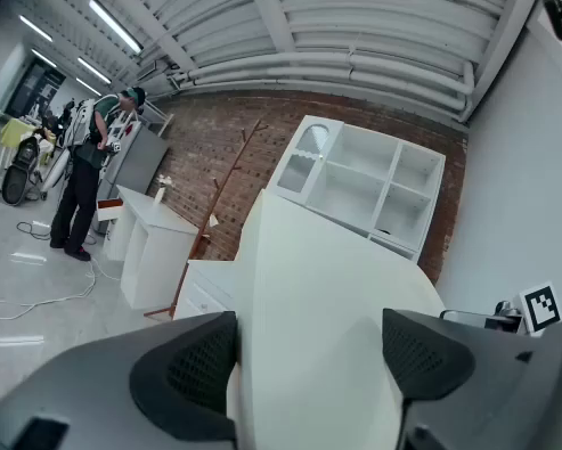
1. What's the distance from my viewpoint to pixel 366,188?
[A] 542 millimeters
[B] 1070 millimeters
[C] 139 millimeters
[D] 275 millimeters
[B] 1070 millimeters
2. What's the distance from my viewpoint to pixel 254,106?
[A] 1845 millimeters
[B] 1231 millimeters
[A] 1845 millimeters
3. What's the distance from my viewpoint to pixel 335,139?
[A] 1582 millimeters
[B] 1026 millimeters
[B] 1026 millimeters
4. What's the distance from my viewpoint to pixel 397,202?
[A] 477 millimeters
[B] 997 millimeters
[B] 997 millimeters
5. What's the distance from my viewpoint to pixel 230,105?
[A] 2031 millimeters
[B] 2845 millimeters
[A] 2031 millimeters
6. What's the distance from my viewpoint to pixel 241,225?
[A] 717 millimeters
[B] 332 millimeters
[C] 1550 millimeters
[C] 1550 millimeters
